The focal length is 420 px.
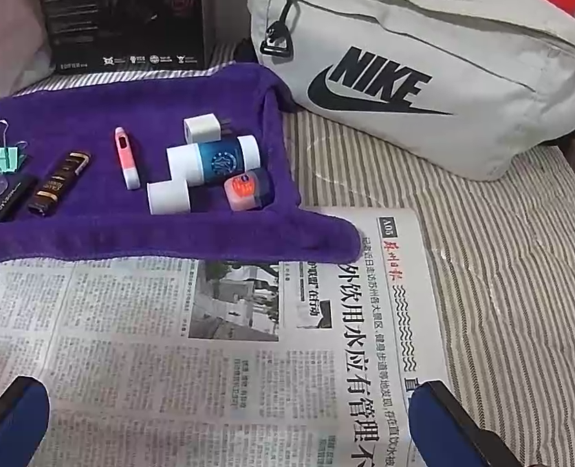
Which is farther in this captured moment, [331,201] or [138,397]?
[331,201]

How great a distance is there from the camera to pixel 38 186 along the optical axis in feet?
1.12

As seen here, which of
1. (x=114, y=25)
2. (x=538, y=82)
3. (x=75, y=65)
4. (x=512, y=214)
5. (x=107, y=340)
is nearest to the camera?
(x=107, y=340)

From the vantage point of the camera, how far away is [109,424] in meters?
0.22

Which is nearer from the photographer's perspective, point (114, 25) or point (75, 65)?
point (114, 25)

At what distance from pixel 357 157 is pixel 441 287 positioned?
0.16 metres

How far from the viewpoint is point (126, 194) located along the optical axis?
1.140 feet

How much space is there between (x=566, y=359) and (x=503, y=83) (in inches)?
9.43

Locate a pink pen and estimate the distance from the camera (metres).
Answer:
(124, 156), 0.357 metres

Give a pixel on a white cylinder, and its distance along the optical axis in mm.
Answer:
(167,197), 315 mm

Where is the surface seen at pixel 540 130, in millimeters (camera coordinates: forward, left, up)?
(350, -248, 102)

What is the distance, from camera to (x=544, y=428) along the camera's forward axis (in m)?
0.24

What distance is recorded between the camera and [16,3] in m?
0.39

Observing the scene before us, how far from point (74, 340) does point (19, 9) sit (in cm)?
42.5

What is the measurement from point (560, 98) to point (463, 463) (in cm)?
37.8

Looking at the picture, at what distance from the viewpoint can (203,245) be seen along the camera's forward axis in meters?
0.30

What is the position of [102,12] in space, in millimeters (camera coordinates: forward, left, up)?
(434, 217, 278)

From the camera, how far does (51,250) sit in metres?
0.29

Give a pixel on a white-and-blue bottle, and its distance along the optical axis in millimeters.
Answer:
[214, 159], 338 millimeters

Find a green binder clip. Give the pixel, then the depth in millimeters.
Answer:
(3, 158), 353 millimeters

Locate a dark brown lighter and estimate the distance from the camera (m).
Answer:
[59,180], 0.339 m

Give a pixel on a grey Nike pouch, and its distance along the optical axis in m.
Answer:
(415, 53), 0.353 m

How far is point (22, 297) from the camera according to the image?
27.6 cm
